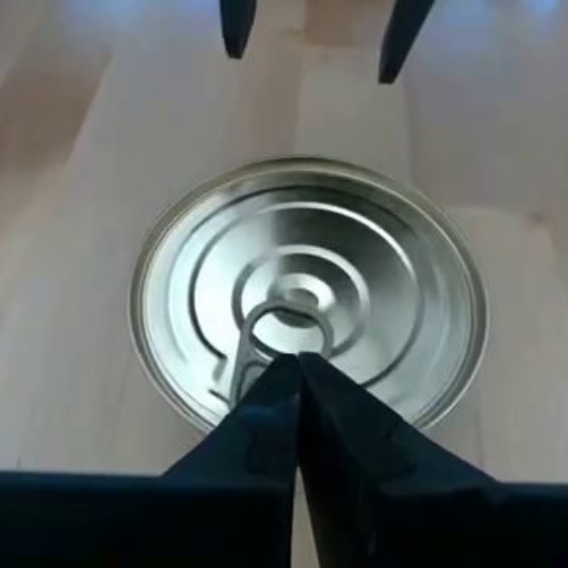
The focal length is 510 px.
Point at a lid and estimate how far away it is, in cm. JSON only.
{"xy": [303, 253], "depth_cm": 12.7}
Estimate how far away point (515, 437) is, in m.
0.144
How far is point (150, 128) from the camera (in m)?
0.217
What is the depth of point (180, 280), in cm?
12.4
